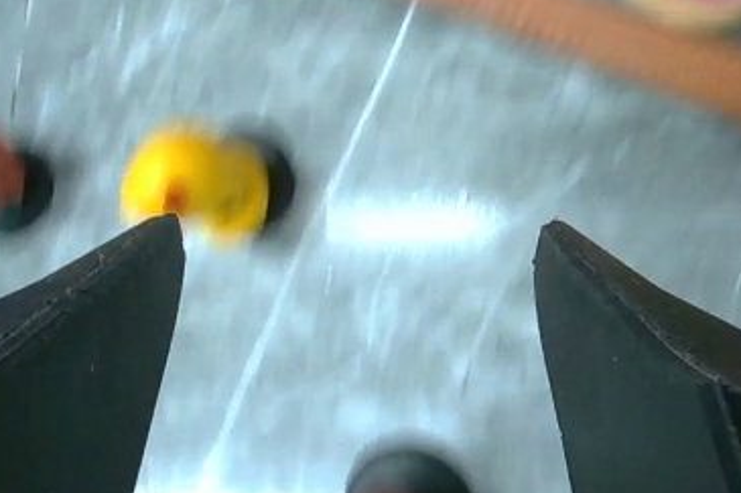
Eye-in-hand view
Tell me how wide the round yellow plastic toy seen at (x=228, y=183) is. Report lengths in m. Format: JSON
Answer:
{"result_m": 0.032}
